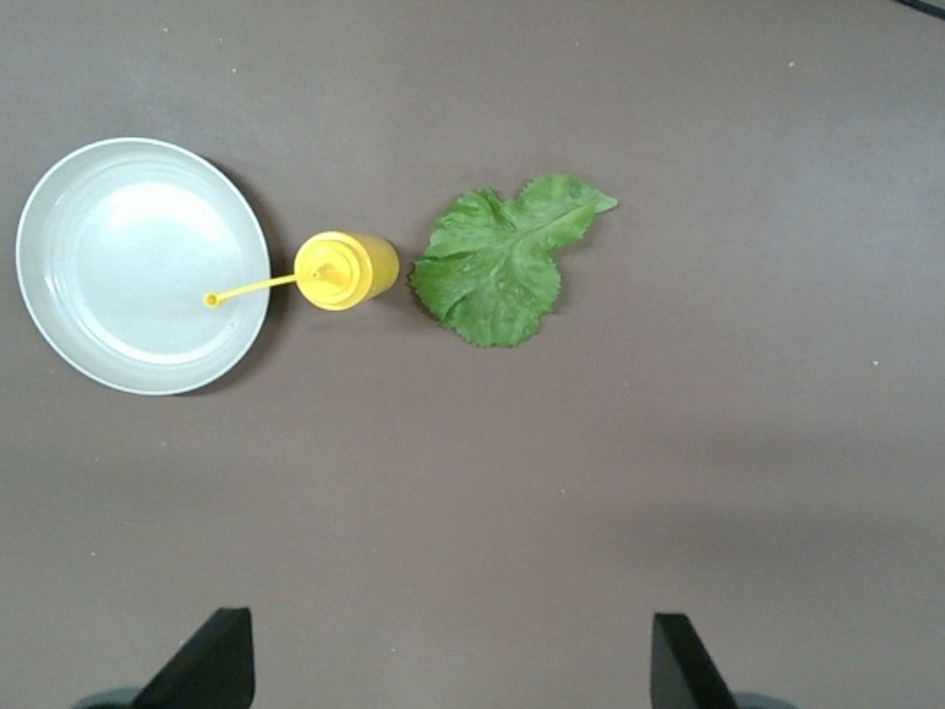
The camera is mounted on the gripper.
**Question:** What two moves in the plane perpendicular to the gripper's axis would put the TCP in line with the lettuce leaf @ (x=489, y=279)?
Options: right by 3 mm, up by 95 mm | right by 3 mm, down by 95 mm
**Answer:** right by 3 mm, up by 95 mm

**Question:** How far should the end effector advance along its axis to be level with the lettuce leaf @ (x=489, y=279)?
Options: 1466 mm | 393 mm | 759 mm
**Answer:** 393 mm

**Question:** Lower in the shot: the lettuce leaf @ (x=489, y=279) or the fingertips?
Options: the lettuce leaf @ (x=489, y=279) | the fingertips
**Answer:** the fingertips

